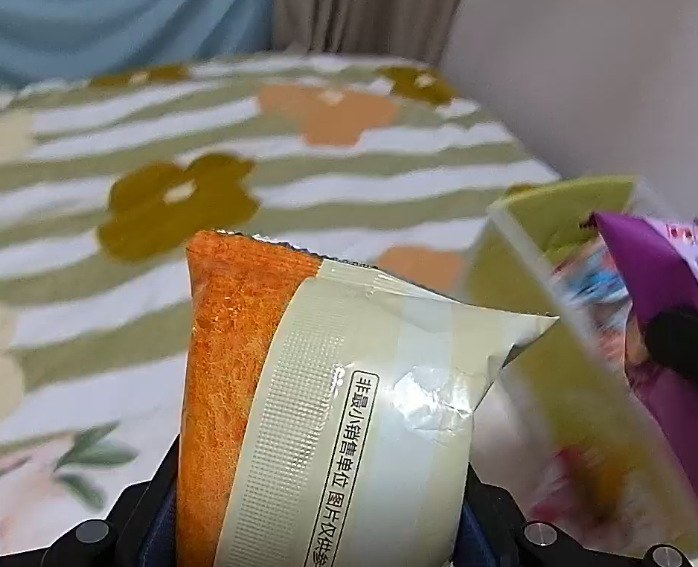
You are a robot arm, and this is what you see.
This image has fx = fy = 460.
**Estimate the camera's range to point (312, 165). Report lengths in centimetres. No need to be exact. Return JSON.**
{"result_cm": 81}

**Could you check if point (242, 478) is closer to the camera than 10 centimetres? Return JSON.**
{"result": true}

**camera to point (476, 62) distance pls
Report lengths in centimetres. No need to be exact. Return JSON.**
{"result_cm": 126}

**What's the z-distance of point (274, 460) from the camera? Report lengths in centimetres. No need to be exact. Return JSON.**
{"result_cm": 8}

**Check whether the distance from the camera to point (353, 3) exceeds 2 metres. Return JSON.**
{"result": false}

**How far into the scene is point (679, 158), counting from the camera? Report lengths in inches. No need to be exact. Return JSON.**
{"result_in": 31}

